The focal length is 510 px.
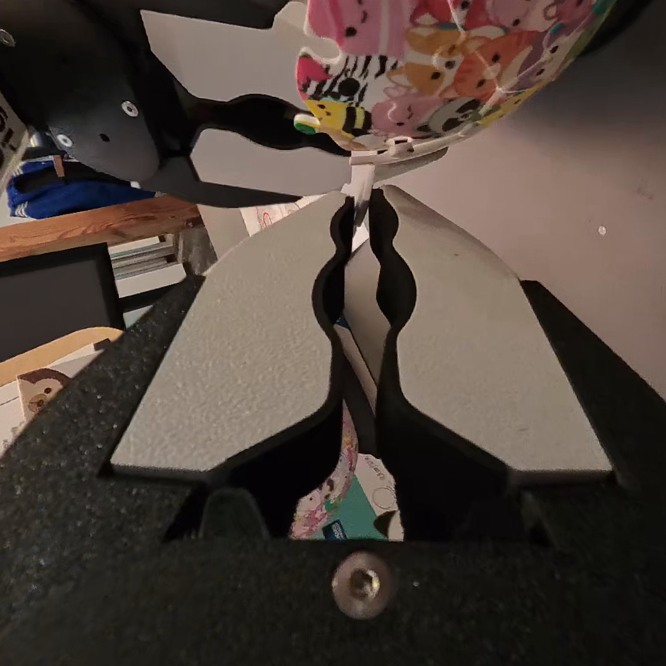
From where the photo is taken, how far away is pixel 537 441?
70 millimetres

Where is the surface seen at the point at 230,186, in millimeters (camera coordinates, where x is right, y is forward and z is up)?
(-37, 185, 56)

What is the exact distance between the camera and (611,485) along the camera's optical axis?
6.6 cm

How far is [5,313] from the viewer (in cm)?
88.4

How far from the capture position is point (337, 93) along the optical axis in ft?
0.294

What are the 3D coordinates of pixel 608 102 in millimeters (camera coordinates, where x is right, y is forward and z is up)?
(87, 144, 73)

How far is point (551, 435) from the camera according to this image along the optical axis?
0.231 ft

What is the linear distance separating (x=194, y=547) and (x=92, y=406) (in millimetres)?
29

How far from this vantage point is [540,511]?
64mm

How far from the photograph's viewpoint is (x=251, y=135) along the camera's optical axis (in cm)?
16.2

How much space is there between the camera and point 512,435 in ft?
0.232

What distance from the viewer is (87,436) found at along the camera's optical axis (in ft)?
0.241

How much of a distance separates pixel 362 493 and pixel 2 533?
0.275 m

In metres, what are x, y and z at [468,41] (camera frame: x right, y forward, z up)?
(0.023, 0.077, 0.050)

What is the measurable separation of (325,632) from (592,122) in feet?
0.531
